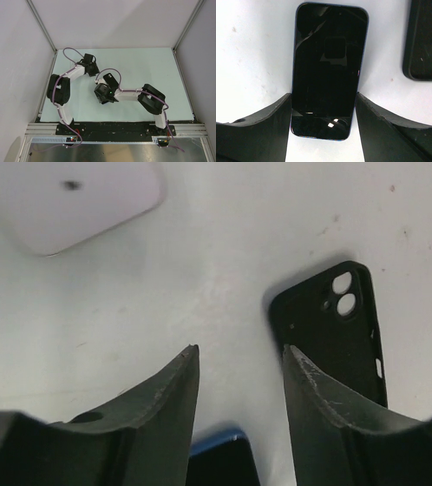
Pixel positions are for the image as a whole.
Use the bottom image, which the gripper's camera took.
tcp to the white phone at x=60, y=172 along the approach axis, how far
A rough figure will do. 6 cm
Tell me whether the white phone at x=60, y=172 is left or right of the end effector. left
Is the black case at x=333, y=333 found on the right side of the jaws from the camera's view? yes
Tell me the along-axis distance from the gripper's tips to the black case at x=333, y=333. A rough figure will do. 6 cm
